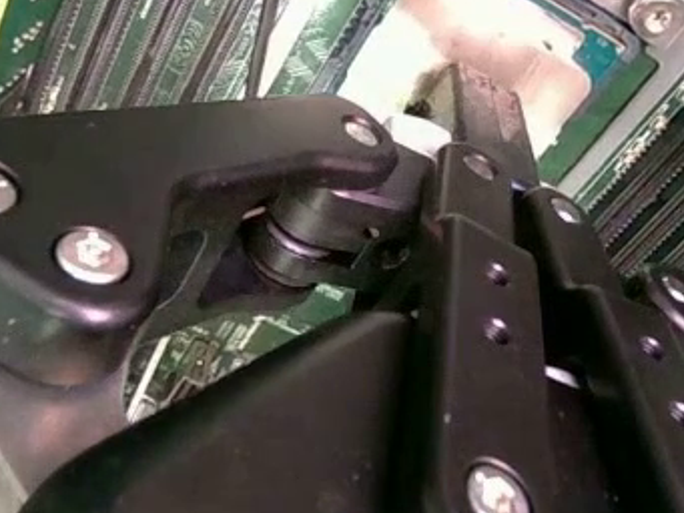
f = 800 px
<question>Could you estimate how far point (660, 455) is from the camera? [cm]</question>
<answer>7.9 cm</answer>
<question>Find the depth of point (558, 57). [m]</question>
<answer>0.150 m</answer>
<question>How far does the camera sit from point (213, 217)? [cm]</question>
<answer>10.1 cm</answer>
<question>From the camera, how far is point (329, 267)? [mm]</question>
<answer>117 mm</answer>
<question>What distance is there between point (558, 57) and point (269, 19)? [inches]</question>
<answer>2.3 in</answer>
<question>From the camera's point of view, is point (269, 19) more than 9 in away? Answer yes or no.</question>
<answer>no</answer>
